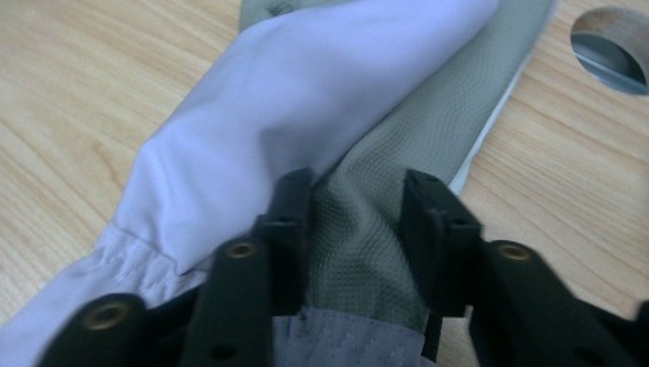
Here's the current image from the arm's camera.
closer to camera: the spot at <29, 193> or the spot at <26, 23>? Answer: the spot at <29, 193>
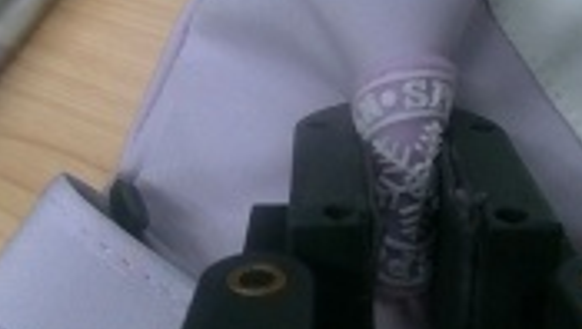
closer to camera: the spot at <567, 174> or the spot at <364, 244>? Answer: the spot at <364, 244>
